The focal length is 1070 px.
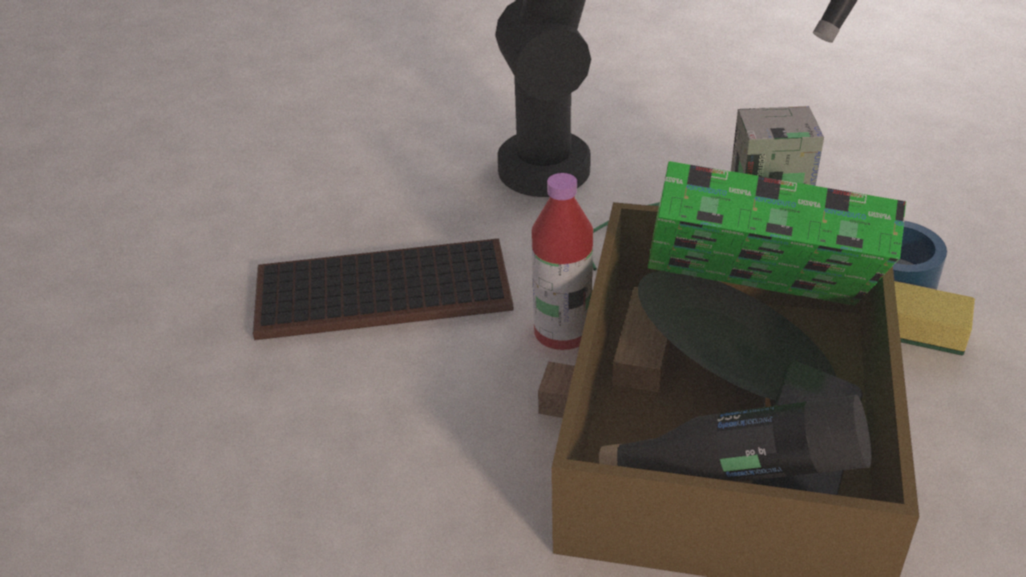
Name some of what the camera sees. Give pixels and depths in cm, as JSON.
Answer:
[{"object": "block", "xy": [555, 389], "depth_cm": 110.6}, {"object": "sponge", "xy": [934, 318], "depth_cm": 116.3}]

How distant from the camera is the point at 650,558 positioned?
962 millimetres

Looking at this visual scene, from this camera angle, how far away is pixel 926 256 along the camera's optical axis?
127.5cm

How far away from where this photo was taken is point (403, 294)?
1.260m

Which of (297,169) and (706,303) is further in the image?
(297,169)

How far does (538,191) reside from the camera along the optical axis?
4.681 feet

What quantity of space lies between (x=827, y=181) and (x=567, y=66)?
0.396m

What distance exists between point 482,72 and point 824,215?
2.759ft

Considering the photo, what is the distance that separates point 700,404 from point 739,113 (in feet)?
1.087

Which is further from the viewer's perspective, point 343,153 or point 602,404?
point 343,153

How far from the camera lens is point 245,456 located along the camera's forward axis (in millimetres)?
1093

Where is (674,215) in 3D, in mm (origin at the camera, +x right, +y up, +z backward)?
(152, 68, -1005)

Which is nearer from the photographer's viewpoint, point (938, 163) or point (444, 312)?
point (444, 312)

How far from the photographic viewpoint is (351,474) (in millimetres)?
1070

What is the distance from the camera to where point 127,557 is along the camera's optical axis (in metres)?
1.000

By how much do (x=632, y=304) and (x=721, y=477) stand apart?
322mm

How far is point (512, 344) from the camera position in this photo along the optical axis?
1.212 metres

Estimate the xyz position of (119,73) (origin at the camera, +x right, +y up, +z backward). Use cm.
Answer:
(-64.5, 35.2, -175.2)
